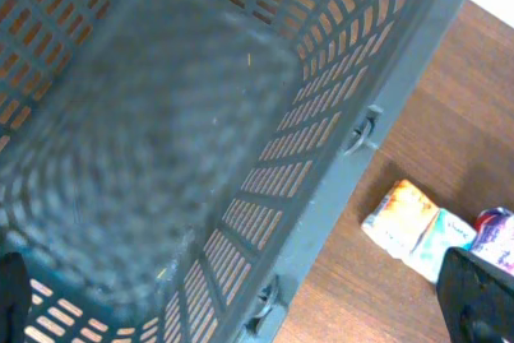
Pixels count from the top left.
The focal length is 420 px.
Question: Relative to the gripper, is the grey basket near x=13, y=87 on the left? Return a boolean.
Answer: true

Question: How far forward of the tool tip is the grey basket, along the tool axis? Report lengths in meters. Number only.
Answer: 0.304

